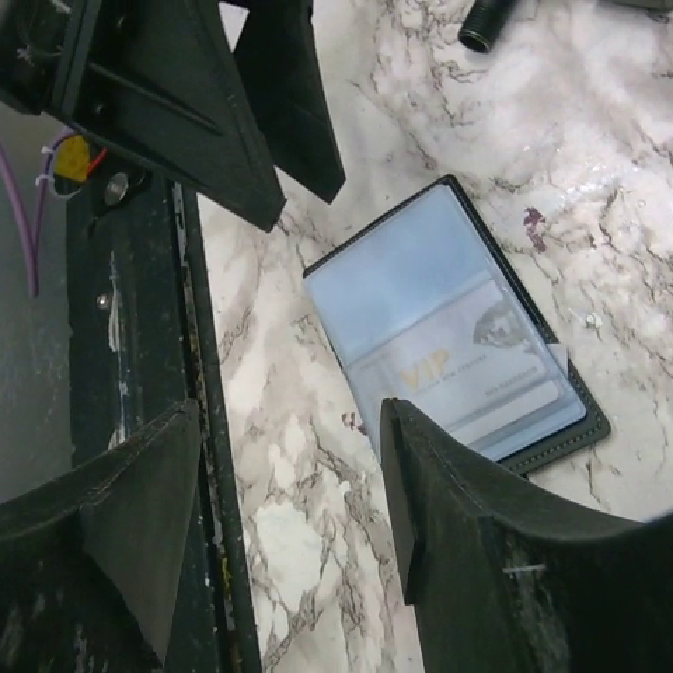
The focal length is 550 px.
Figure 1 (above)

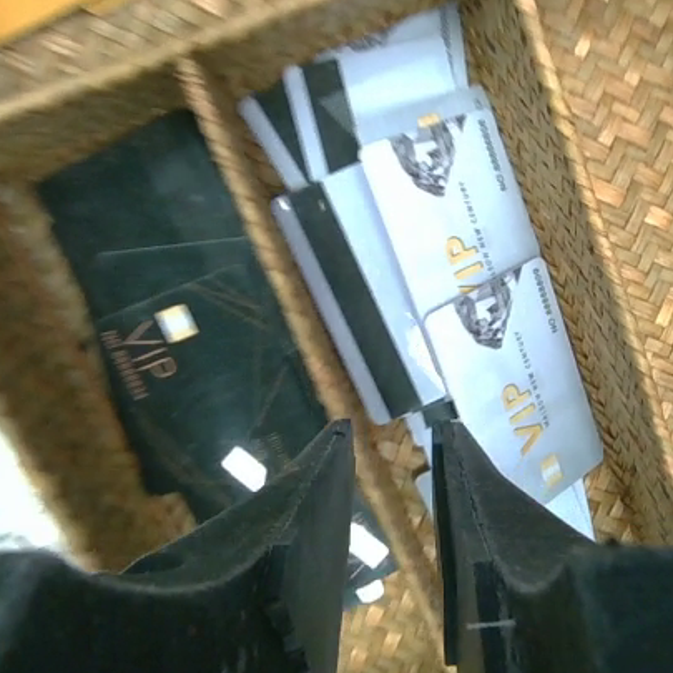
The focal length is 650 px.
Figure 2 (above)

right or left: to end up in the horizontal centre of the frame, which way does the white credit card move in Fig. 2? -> Left.
